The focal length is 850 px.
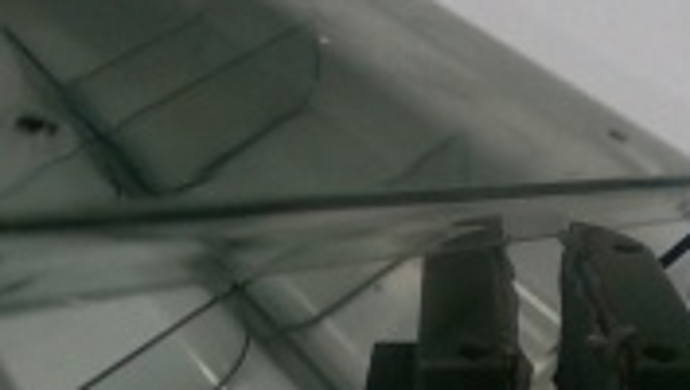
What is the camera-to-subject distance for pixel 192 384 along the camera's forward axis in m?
0.18

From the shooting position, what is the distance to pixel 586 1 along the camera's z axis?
10.13 inches

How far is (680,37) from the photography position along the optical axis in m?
0.24

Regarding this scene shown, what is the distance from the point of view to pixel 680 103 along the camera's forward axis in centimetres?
22.1

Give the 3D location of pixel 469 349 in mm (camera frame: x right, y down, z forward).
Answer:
(12, 15, 79)

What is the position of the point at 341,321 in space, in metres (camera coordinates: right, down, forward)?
(0.000, 0.028, 0.189)

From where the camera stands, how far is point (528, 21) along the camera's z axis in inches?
10.01

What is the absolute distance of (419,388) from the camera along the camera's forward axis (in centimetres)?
7.7

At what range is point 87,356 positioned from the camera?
191 mm

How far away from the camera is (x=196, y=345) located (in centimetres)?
19.0

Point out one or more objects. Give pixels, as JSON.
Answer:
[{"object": "tray", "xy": [107, 103]}]
